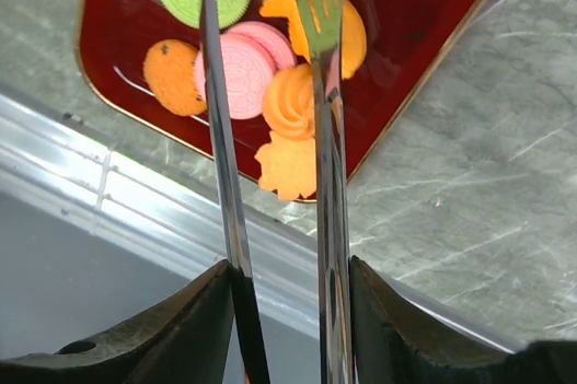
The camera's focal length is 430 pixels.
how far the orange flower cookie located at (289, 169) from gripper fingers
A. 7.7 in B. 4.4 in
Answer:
B
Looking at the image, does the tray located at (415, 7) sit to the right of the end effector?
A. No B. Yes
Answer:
B
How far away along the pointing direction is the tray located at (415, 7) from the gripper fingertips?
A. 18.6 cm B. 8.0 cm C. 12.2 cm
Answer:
C
